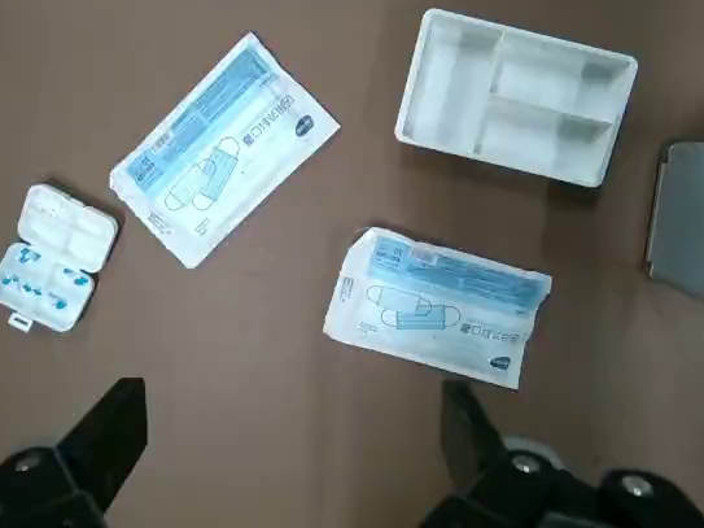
Hey, how wide's the small pill box at <43, 280>?
~0.110 metres
Range to the small pill box at <43, 280>?
~0.603 metres
